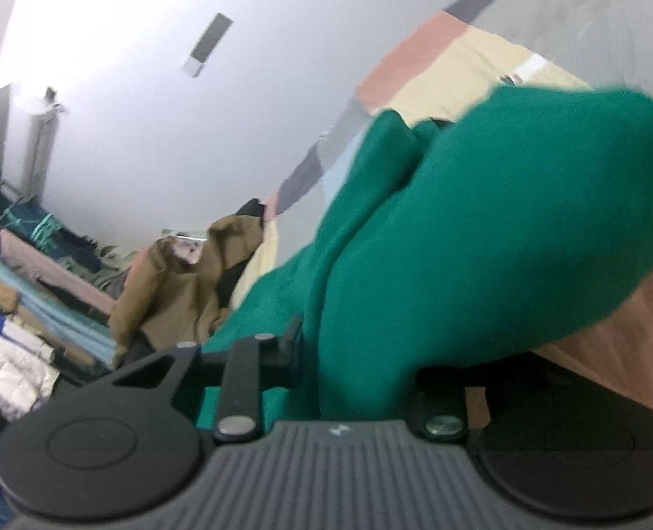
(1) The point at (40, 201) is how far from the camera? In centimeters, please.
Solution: 190.7
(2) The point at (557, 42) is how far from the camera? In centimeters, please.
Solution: 26.6
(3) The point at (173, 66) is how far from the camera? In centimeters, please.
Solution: 144.7
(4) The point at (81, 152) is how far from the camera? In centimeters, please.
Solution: 171.0
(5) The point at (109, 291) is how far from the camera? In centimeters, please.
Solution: 177.9
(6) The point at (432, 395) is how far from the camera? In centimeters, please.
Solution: 6.9
